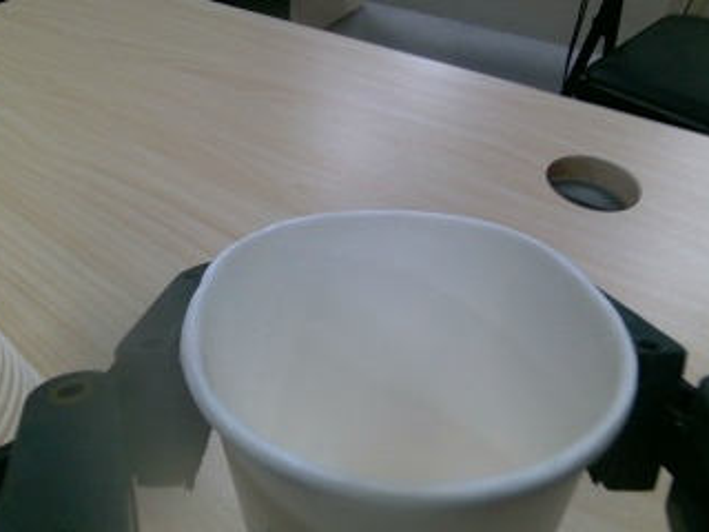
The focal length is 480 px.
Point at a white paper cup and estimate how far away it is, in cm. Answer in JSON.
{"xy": [408, 360], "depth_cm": 9.6}
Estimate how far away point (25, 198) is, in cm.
26.6
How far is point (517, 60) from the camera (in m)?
1.634
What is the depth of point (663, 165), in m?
0.277
